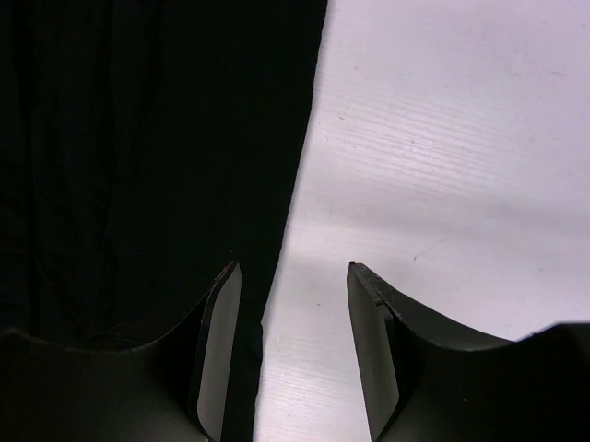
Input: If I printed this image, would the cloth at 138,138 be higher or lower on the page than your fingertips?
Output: Higher
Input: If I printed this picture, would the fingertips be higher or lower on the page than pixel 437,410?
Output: Higher
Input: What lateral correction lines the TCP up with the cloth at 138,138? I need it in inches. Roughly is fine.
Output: Left: 3 in
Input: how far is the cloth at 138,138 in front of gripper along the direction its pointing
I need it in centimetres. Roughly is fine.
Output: Around 8 cm
